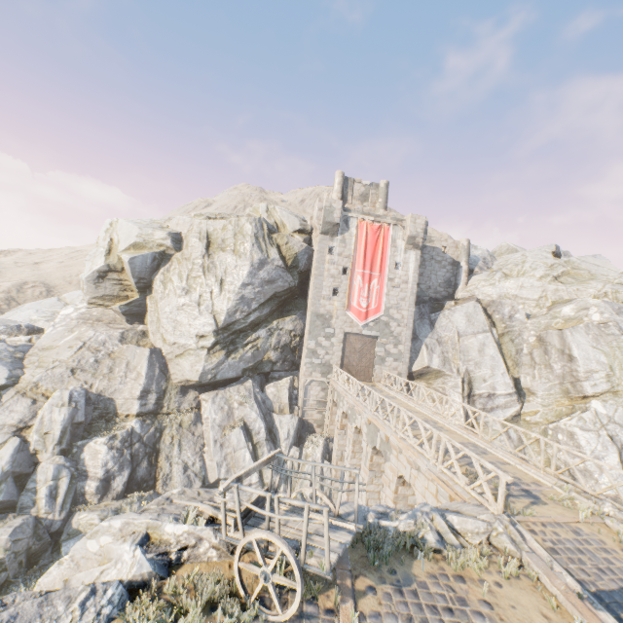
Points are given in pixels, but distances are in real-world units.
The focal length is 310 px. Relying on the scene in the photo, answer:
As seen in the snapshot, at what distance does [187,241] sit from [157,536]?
25.5 m

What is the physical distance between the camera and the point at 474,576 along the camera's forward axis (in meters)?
5.99

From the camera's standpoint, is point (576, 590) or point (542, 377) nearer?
point (576, 590)

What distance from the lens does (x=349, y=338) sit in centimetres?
2631

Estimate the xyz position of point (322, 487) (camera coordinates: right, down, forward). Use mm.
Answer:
(794, 12462, 22094)

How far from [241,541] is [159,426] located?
1961 cm

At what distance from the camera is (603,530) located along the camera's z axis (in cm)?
817

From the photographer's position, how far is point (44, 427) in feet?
61.1

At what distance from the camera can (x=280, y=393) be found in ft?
84.3

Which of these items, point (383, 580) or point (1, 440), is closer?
point (383, 580)

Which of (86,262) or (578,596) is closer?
(578,596)

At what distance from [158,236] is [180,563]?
26364 millimetres

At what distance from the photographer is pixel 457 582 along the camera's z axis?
5789mm

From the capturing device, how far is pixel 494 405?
81.1 ft

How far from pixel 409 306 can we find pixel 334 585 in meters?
23.6

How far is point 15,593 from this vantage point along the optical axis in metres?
4.38

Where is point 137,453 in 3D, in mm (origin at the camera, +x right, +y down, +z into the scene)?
(-11113, 9058, 19922)

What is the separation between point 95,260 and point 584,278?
43.2 m

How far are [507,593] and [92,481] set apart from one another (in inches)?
822

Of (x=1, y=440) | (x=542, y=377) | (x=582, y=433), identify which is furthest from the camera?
(x=542, y=377)

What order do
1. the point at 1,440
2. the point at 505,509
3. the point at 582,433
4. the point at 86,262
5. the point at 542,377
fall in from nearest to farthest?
the point at 505,509, the point at 1,440, the point at 582,433, the point at 542,377, the point at 86,262

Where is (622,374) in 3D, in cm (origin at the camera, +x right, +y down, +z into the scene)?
(2089, 422, 2092)

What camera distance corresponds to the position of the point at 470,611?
17.1 ft
